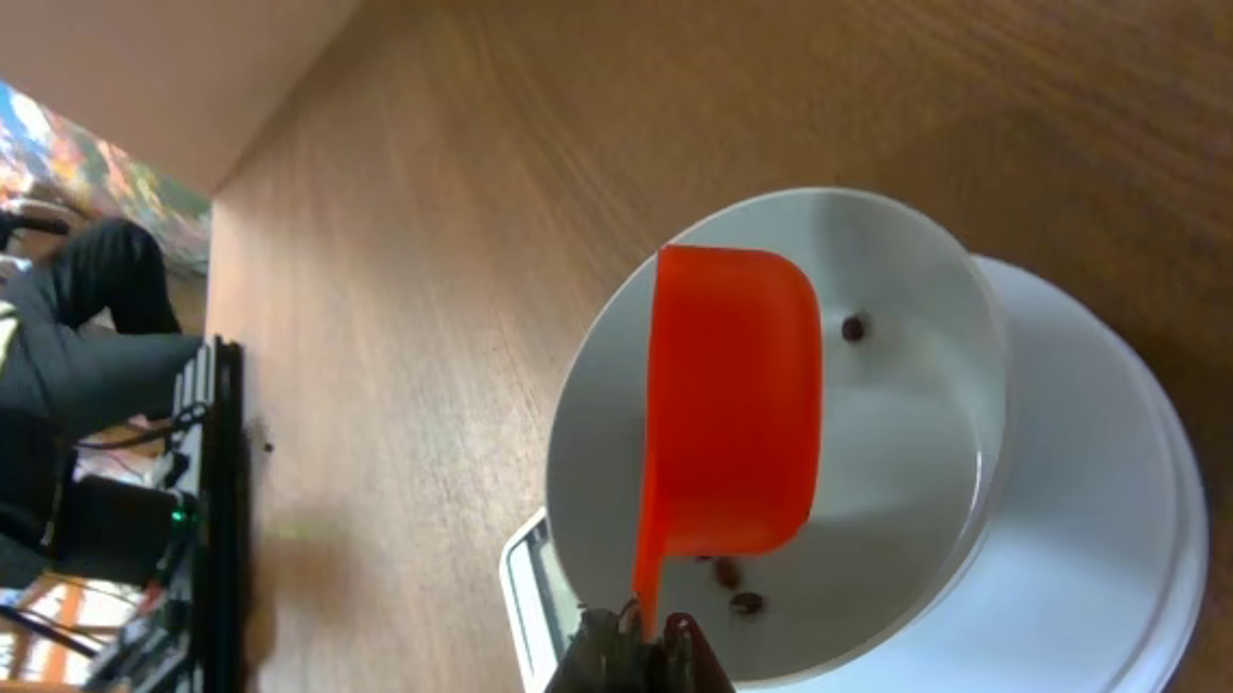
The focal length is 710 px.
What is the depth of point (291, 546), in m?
0.433
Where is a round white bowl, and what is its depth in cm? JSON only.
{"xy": [914, 392], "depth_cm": 18.5}
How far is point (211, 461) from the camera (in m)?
0.506
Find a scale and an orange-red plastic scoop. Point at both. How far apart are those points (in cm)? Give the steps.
Scale: at (1001, 687), depth ~ 15.5 cm
Orange-red plastic scoop: at (732, 446), depth ~ 9.8 cm
Difference in the image plane ~ 8.8 cm
Depth difference = 15.5 - 9.8 = 5.7 cm
Total distance = sqrt(difference in the image plane**2 + depth difference**2) = sqrt(8.8**2 + 5.7**2) = 10.5 cm
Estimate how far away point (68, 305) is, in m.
1.584
